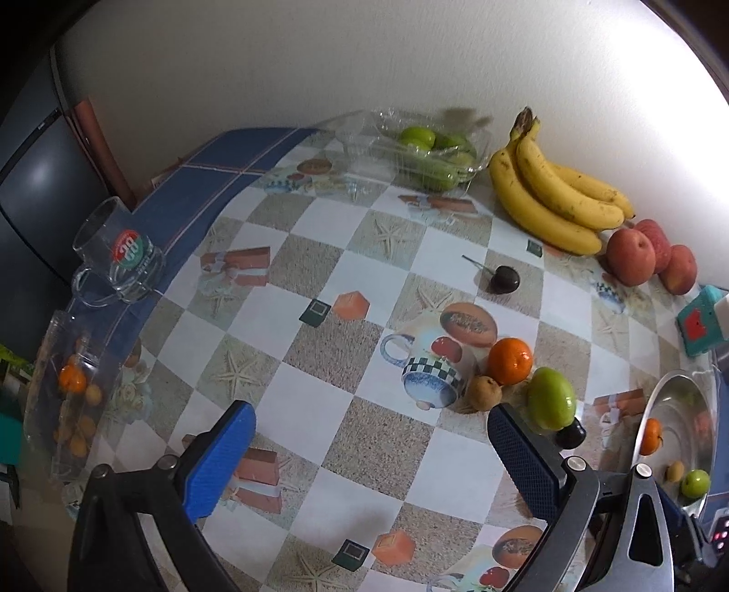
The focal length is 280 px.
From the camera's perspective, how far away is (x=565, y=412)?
158mm

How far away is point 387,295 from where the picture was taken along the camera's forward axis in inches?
9.53

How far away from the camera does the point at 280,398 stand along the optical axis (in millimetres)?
205

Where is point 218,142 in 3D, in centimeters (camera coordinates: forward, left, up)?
(42.7, 31.0, 36.7)

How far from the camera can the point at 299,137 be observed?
39.2 centimetres

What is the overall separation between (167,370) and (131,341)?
0.078 meters

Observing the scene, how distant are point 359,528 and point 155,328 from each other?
27.5cm

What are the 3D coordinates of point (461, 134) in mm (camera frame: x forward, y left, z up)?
(312, -129, 261)

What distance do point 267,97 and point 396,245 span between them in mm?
419

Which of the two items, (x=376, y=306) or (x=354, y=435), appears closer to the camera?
(x=354, y=435)

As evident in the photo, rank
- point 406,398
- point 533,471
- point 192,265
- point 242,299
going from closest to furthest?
point 533,471
point 406,398
point 242,299
point 192,265

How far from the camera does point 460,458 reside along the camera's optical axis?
0.590ft

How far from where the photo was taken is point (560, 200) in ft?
0.749

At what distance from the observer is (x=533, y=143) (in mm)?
230

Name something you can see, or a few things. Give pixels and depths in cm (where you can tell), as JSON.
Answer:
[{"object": "glass mug", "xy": [120, 253]}, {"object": "green fruit", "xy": [551, 399], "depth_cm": 16.4}]

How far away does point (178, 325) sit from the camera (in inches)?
9.33

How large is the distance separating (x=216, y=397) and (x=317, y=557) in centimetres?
15.3

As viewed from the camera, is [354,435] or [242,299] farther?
[242,299]
